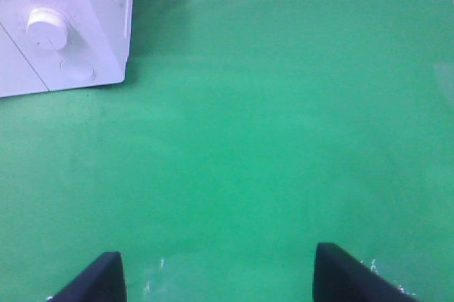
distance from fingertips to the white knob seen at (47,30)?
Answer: approximately 13.1 in
